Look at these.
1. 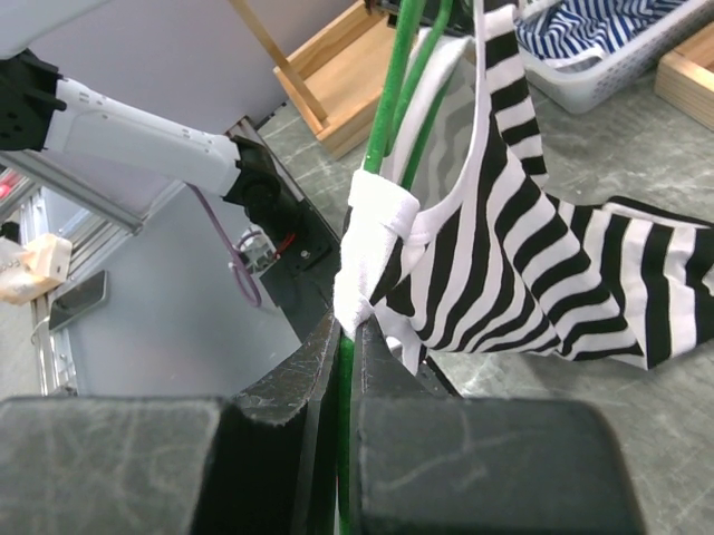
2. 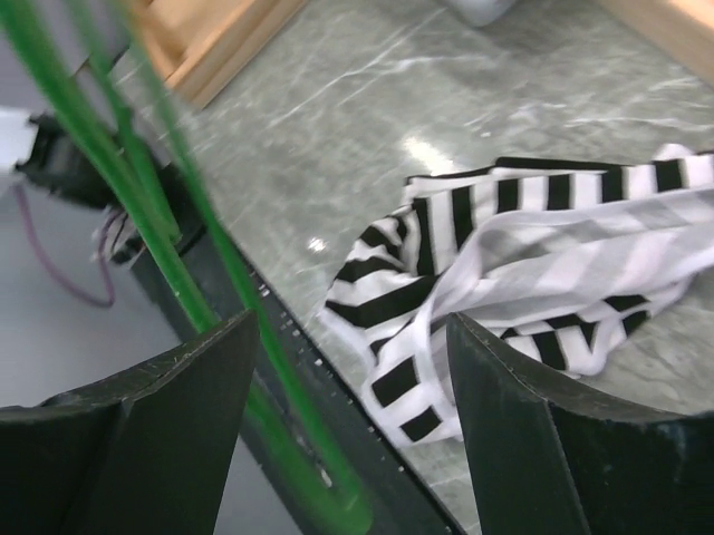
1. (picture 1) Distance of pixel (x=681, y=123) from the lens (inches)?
Close to 19.3 inches.
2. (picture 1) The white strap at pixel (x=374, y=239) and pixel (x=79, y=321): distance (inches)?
33.9 inches or so.
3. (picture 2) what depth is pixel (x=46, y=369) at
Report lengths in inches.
About 22.5 inches from the camera.
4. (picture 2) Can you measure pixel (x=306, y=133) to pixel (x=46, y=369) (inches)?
Roughly 18.2 inches in a straight line.
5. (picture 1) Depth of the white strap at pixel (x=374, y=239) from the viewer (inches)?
The depth is 5.2 inches.
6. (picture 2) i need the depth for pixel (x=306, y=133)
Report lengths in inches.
Somewhere near 19.0 inches.
